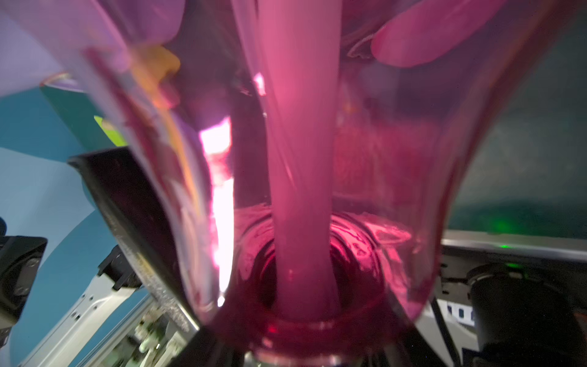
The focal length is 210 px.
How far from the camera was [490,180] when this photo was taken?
16.1cm

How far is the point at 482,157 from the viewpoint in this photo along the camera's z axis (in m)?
0.16

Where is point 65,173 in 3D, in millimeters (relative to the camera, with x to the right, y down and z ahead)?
(-646, 6, 579)

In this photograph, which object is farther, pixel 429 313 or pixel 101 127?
pixel 101 127

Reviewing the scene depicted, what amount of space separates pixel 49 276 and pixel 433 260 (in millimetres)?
913

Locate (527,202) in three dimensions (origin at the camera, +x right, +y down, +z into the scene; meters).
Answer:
(0.178, 0.022, 0.157)

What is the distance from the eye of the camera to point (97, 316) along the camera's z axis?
388mm

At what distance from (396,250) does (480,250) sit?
0.07 metres

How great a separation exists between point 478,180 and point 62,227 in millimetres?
914

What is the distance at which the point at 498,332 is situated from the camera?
0.15m

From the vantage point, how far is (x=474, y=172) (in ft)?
0.54

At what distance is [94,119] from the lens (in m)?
0.45

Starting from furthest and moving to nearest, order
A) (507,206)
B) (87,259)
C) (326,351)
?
(87,259), (507,206), (326,351)

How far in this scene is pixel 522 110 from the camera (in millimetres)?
133

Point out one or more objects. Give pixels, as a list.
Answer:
- bottle [302, 159]

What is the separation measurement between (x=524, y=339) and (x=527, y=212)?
0.08 meters

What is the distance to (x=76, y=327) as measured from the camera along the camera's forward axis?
1.202 feet

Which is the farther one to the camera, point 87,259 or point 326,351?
point 87,259
